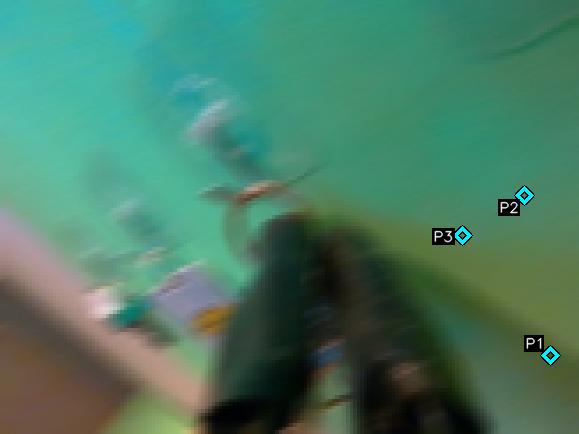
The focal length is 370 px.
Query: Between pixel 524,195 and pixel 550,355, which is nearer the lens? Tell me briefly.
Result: It's pixel 524,195.
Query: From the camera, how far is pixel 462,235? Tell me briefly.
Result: Pixel 462,235 sits about 3.6 in away.
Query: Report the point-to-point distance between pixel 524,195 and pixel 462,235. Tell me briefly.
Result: Best guess: 0.7 in.
